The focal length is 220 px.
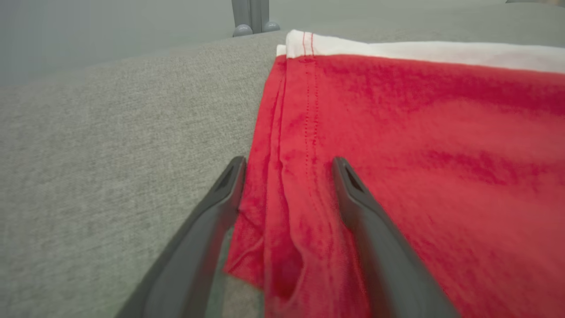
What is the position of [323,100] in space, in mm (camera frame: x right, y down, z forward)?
(24, -30, 124)

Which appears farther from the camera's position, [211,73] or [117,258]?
[211,73]

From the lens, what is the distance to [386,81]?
0.128 metres

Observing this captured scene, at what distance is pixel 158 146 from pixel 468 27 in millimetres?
318

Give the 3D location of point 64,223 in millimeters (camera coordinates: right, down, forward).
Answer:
(-86, 28, 81)

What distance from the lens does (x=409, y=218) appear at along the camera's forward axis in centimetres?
8.6

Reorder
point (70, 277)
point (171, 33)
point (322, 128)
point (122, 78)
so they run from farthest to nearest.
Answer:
point (171, 33) > point (122, 78) > point (322, 128) > point (70, 277)

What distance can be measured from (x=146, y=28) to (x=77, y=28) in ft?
0.328

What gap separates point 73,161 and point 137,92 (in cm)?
5.2

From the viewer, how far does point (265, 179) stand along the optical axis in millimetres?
98

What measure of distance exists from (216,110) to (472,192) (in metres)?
0.131

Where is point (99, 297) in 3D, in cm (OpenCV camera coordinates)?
(-6.0, 4.8, 6.8)

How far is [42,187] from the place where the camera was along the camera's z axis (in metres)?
0.089

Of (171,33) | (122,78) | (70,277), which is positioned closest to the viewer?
(70,277)

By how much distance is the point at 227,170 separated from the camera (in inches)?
3.57

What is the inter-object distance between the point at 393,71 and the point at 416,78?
1.4cm

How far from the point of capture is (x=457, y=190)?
3.71 inches

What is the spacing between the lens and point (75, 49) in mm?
344

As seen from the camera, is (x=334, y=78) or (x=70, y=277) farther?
(x=334, y=78)

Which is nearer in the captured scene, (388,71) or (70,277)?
(70,277)

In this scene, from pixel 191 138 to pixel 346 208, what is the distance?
3.12 inches

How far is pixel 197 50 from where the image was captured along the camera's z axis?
0.162 m

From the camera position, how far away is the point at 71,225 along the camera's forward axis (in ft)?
0.264
